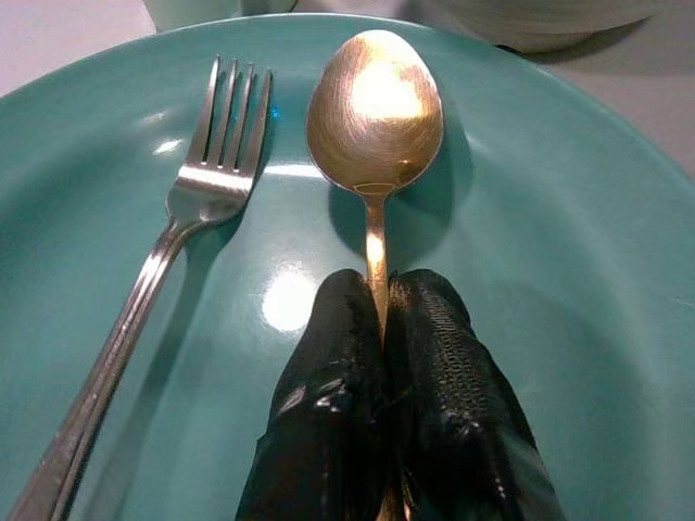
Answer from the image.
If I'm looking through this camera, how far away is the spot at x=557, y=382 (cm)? 9.7 cm
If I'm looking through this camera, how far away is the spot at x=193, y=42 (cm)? 13.5 cm
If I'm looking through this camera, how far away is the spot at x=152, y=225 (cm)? 12.7 cm
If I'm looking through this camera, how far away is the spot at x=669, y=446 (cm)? 8.5 cm
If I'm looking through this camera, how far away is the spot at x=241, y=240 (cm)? 12.4 cm
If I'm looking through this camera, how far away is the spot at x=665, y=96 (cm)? 14.6 cm
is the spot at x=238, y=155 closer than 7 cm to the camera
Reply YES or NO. NO
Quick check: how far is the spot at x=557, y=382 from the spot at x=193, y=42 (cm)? 13.8 cm
